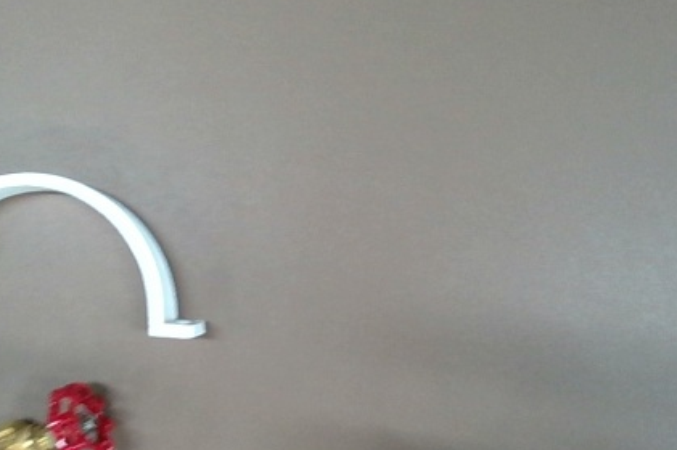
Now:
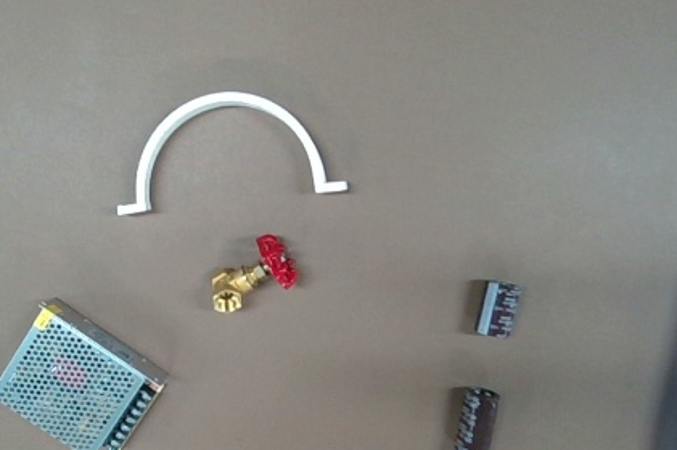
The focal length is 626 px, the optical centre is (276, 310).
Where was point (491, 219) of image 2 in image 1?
[409, 404]
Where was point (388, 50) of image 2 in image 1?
[287, 146]
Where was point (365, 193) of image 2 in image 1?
[232, 342]
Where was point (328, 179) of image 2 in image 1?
[180, 315]
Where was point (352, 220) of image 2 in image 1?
[209, 377]
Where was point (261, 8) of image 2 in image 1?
[116, 63]
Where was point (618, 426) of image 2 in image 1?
out of view
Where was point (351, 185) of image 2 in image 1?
[212, 328]
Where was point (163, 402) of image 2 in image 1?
out of view
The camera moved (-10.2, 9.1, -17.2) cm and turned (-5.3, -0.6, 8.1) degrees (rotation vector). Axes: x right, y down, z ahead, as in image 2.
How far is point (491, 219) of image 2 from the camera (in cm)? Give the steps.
Same point in image 1: (409, 404)
Lens distortion: small
Without the rotation = (409, 404) rotated by (5.3, 0.6, -8.1) degrees = (423, 326)
Parallax in y = 326 − 219 = 107 px
Pixels from centre = 326 − 310 = 16 px
Depth = (focal length × move down − pixels from centre × move ahead) ÷ parallax = (626 × 9.1 − 16 × (-17.2)) ÷ 107 = (5696.6 − (-275.2)) ÷ 107 = 5971.8 ÷ 107 = 55.8 cm
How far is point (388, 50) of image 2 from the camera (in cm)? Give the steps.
Same point in image 1: (287, 146)
Lens distortion: small
Without the rotation = (287, 146) rotated by (5.3, 0.6, -8.1) degrees = (266, 82)
Parallax in x = 266 − 388 = -122 px
Pixels from centre = 266 − 276 = -10 px
Depth = (focal length × move right − pixels from centre × move ahead) ÷ parallax = (626 × (-10.2) − (-10) × (-17.2)) ÷ (-122) = (-6385.2 − 172) ÷ (-122) = -6557.2 ÷ (-122) = 53.7 cm
